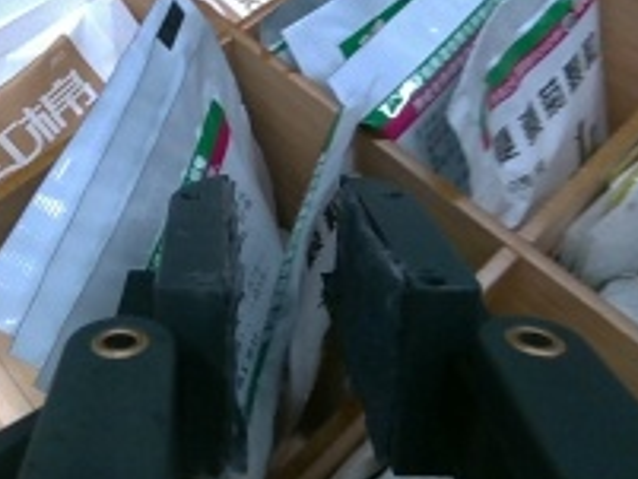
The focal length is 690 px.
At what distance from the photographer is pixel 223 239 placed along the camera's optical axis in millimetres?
80

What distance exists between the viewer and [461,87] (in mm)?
116

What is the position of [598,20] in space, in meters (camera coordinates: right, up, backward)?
(0.060, 0.048, -0.155)

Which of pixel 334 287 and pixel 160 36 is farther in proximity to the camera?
pixel 160 36

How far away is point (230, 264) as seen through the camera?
0.253 ft

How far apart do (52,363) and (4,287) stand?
0.047 ft

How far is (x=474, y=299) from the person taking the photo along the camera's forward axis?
7.4cm

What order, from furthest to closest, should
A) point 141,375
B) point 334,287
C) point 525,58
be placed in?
point 525,58
point 334,287
point 141,375

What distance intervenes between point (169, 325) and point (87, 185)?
1.73 inches

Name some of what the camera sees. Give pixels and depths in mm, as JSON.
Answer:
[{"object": "silver sachet", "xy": [261, 283], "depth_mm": 108}]

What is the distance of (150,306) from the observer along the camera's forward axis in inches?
3.15

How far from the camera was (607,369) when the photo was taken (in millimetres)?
68

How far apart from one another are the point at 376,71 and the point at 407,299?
2.50 inches

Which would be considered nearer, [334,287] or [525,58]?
[334,287]

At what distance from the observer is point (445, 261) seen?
0.08 metres

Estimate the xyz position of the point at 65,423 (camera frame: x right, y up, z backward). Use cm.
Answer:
(-2.1, -1.5, -5.6)

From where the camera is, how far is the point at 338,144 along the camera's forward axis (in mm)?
122

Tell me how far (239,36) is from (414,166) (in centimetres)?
4.5
